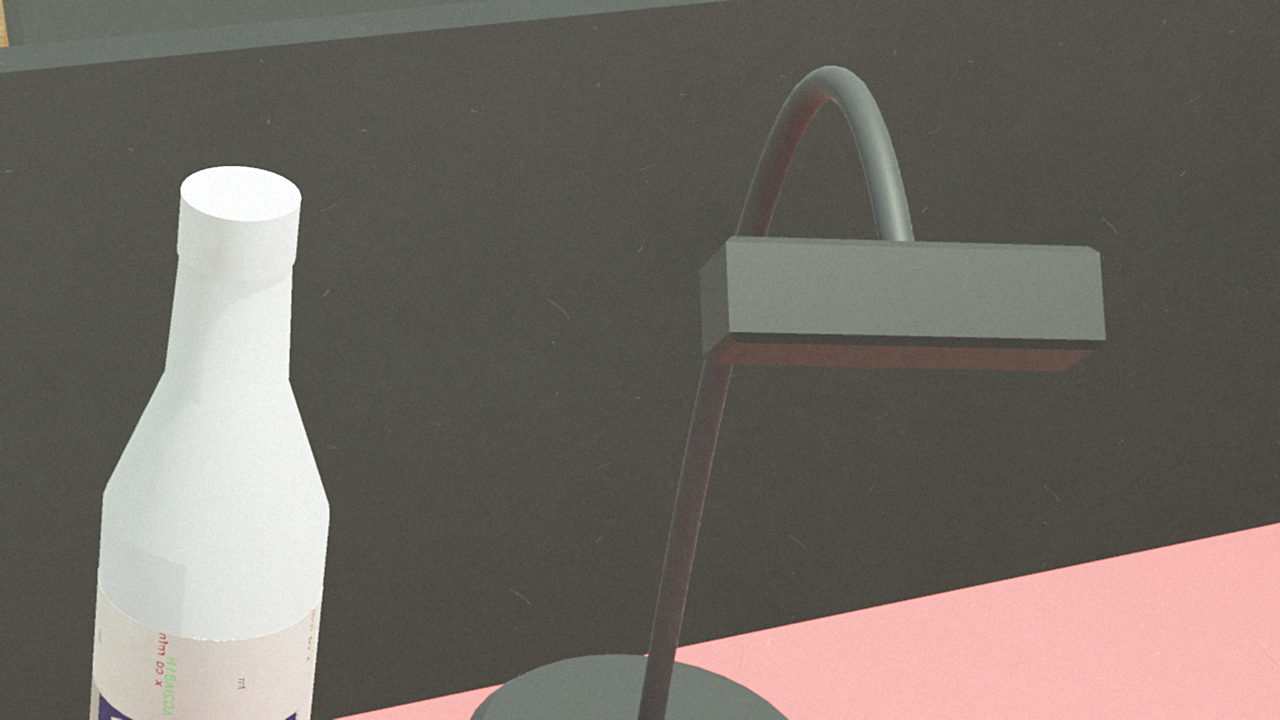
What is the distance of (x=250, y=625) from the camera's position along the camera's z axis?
34.17 inches

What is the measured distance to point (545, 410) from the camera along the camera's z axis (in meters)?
1.331

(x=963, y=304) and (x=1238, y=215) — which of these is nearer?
(x=963, y=304)

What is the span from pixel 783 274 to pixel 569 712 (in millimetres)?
309

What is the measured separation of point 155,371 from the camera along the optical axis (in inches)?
48.32

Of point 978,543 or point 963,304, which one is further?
point 978,543

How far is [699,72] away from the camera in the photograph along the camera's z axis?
1285mm

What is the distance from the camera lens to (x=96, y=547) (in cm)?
125.3

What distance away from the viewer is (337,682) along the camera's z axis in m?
1.347

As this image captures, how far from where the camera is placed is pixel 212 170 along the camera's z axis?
84.6 centimetres

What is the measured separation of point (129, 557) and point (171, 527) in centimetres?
1.7

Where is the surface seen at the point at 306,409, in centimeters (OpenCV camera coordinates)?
(-12.8, 1.9, 127.1)

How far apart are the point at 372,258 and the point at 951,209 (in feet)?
0.885

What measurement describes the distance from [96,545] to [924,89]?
38.1 cm

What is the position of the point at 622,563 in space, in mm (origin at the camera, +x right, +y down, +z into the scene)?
(-7, 86, 1393)

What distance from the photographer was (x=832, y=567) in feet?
4.781

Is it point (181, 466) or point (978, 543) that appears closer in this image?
point (181, 466)

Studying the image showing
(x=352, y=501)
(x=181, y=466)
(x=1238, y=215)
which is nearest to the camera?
(x=181, y=466)

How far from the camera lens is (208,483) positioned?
852 mm

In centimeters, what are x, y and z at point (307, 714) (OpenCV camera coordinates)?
(-9.1, 9.7, 90.8)

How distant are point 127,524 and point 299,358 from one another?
15.67 inches

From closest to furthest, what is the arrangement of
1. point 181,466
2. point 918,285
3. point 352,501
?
point 918,285, point 181,466, point 352,501

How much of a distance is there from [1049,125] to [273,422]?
609 mm
